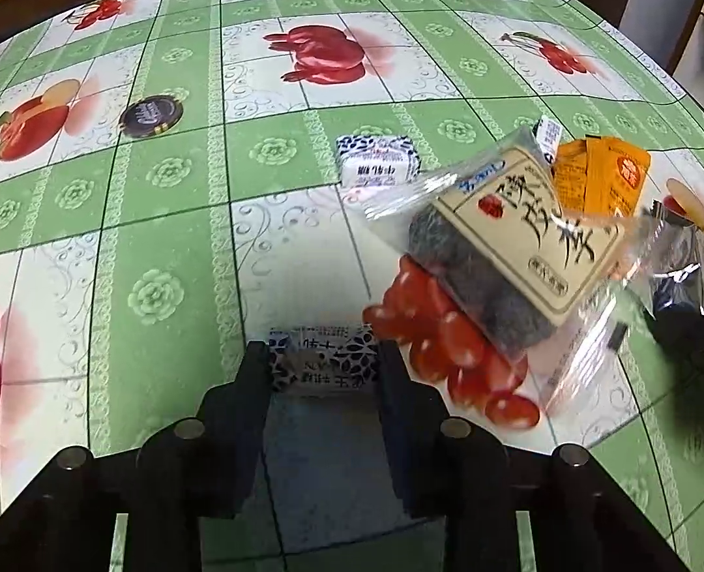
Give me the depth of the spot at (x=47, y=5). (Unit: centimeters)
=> Close to 61.6 centimeters.
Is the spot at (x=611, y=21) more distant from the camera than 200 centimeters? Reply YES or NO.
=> NO
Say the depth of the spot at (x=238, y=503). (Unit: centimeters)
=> 7.1 centimeters from the camera.
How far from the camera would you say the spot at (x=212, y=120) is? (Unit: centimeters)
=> Roughly 19.0 centimeters from the viewpoint.
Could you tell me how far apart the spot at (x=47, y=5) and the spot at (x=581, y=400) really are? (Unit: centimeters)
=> The distance is about 124.8 centimeters.
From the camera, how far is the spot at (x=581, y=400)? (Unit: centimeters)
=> Depth: 12.8 centimeters.
